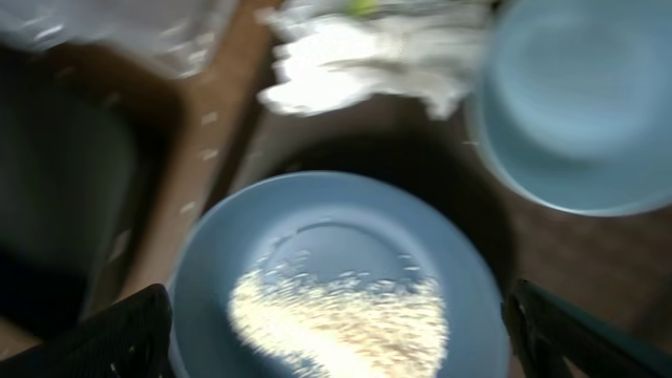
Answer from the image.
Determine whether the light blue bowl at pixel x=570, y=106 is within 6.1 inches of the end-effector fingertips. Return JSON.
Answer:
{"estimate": false}
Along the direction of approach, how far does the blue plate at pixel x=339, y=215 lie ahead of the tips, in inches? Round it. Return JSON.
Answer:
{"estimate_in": 5}
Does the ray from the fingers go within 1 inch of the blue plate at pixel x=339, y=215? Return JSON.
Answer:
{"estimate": false}
